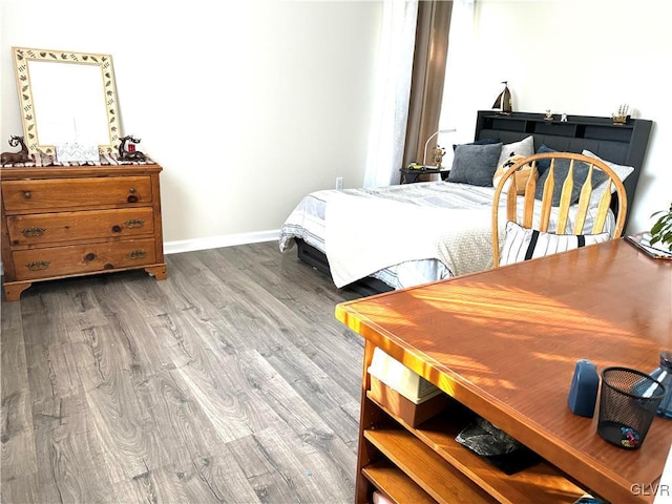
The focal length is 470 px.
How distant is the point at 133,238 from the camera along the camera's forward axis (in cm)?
312

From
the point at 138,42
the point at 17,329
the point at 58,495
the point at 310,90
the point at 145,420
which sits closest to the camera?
the point at 58,495

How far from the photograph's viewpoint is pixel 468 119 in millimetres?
4578

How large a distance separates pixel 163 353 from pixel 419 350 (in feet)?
5.94

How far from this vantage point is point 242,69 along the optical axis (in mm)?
3830

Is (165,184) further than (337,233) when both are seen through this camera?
Yes

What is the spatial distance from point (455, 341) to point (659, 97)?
3.34 meters

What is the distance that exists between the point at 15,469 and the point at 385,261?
191 cm

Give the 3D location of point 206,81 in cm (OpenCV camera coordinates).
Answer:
(-102, -134, 368)

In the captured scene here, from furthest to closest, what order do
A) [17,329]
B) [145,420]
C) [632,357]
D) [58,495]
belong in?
[17,329], [145,420], [58,495], [632,357]

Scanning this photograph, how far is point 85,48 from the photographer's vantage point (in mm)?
3195

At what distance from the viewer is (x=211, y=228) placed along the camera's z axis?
4016 mm

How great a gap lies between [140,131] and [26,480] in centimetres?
259

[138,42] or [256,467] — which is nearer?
[256,467]

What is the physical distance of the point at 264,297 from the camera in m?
3.09

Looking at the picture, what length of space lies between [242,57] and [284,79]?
411mm

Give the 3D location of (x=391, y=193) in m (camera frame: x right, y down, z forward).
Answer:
(0.40, -0.42, 3.39)

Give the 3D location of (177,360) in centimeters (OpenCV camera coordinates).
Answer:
(-78, 54, 231)

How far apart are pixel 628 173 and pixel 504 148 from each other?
97 cm

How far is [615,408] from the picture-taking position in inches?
28.4

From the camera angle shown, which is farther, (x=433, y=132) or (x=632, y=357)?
(x=433, y=132)

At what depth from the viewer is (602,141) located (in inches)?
142

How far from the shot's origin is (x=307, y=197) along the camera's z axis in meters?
3.53
